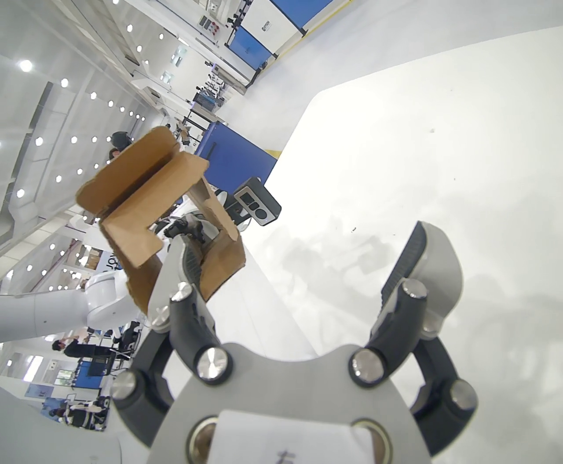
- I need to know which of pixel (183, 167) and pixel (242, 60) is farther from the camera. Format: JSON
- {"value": "pixel (242, 60)"}
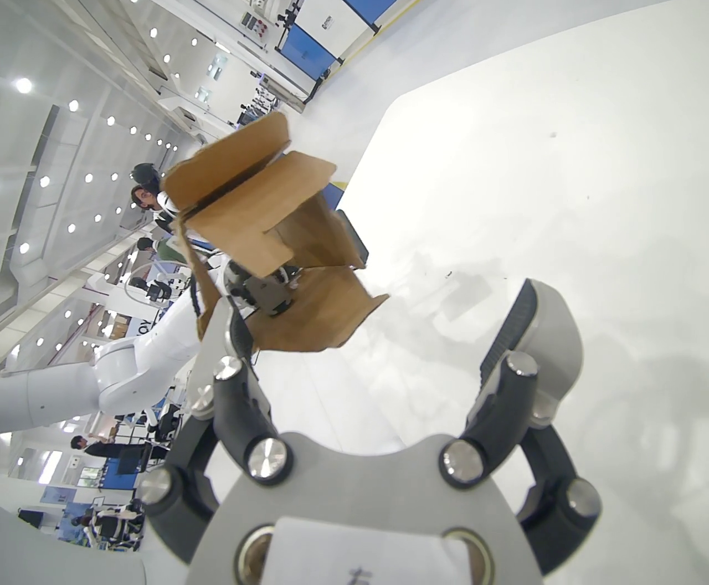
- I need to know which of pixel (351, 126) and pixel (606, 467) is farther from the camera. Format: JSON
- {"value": "pixel (351, 126)"}
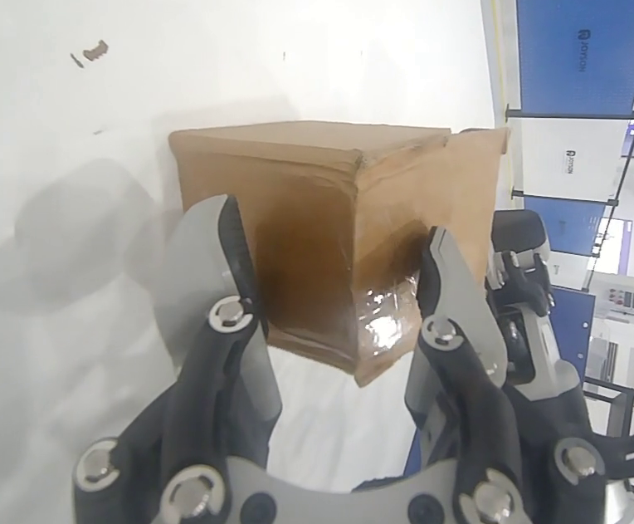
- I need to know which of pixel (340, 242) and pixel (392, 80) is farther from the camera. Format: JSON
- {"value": "pixel (392, 80)"}
